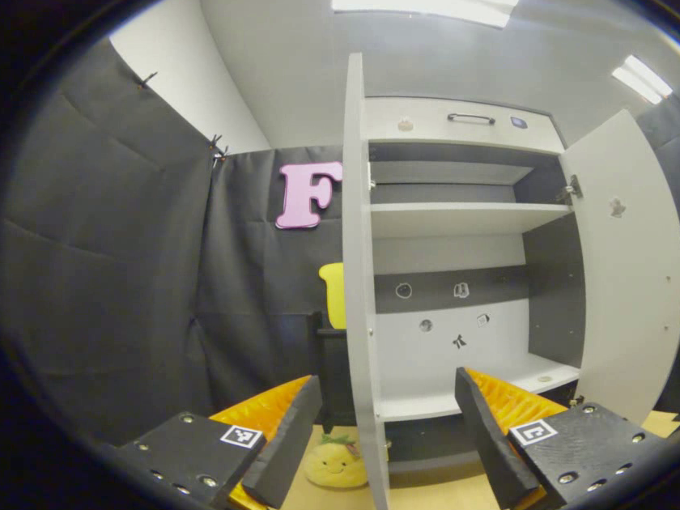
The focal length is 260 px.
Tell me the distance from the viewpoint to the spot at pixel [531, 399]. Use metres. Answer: About 0.076 meters from the camera.
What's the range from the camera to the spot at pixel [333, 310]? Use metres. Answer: It's 0.592 meters away.
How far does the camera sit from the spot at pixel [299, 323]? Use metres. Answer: 0.582 meters, roughly.
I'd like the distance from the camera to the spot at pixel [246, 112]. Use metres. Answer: Looks like 1.290 meters.
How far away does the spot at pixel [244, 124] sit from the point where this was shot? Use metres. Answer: Estimated at 1.279 meters.
